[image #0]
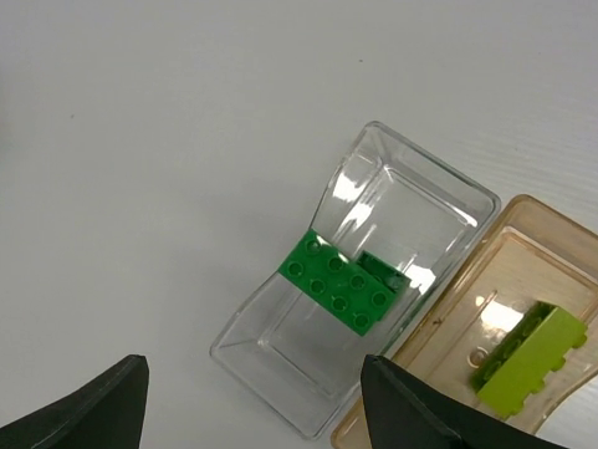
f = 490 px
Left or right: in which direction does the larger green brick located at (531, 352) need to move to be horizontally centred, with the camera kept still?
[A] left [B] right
A
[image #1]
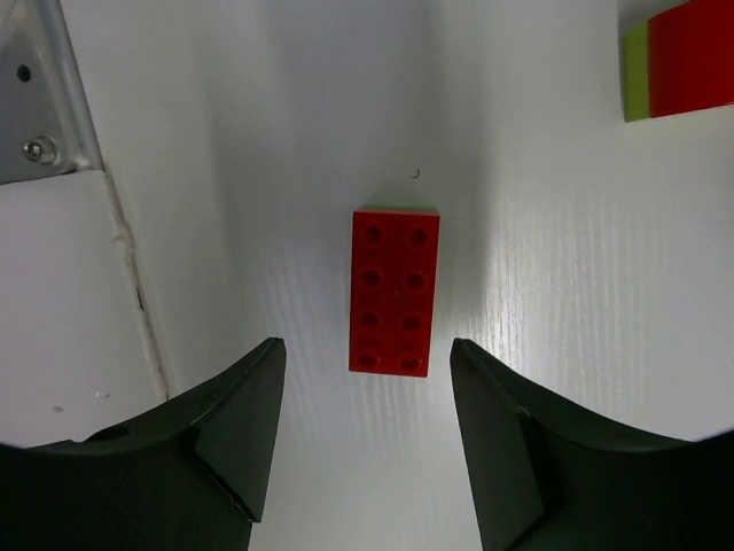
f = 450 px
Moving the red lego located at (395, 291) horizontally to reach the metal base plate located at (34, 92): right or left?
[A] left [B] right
A
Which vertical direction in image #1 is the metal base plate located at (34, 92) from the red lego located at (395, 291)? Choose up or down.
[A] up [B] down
A
